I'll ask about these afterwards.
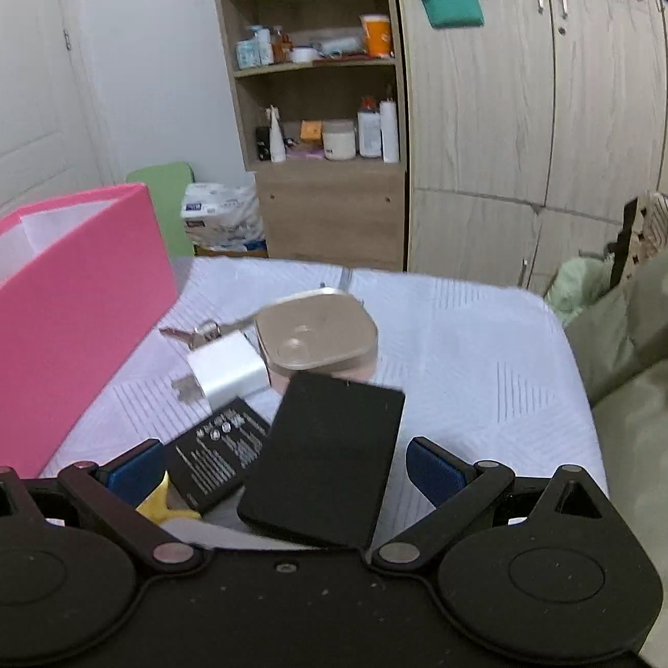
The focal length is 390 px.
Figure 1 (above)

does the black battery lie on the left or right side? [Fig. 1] Left
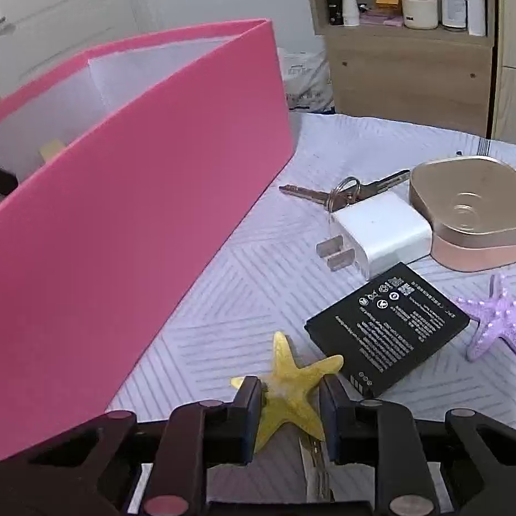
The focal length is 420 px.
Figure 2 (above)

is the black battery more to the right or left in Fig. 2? Right
